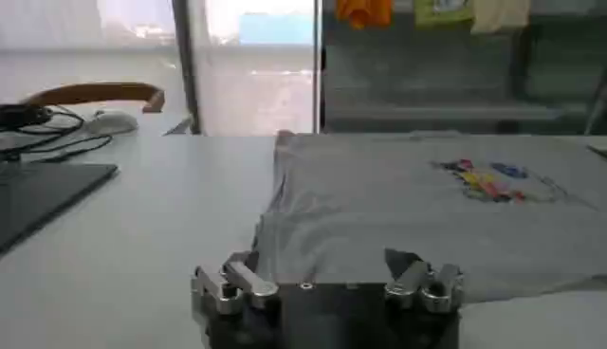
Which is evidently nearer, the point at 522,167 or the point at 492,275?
the point at 492,275

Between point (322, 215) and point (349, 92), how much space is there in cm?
113.7

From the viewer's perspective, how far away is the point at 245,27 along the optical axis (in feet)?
5.23

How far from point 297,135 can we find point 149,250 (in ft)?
1.30

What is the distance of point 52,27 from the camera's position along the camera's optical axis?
1.60 m

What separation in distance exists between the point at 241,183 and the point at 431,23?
0.93 metres

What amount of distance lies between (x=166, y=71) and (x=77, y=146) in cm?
126.4

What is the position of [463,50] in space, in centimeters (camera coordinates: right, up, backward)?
(72.5, 58.3, -141.9)

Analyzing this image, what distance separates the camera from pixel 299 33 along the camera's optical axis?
1.57 metres

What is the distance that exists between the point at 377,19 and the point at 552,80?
791 millimetres

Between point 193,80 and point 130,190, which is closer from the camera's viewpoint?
point 130,190

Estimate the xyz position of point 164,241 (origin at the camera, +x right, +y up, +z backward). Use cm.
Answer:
(-14.2, -6.4, -31.5)

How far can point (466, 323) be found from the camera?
0.23 meters

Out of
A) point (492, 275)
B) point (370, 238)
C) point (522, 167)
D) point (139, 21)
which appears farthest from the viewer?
point (139, 21)

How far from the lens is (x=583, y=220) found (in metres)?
0.35

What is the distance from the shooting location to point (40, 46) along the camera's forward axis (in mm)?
1644

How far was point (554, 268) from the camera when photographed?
277 mm

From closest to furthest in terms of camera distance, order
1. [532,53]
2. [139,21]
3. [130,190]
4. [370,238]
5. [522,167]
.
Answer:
[370,238]
[130,190]
[522,167]
[532,53]
[139,21]

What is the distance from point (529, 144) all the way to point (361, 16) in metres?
0.68

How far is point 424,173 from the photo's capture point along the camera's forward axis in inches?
18.52

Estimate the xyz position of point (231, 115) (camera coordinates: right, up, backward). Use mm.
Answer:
(-412, 359, -1777)

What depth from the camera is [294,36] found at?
1585 mm

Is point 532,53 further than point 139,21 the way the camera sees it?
No
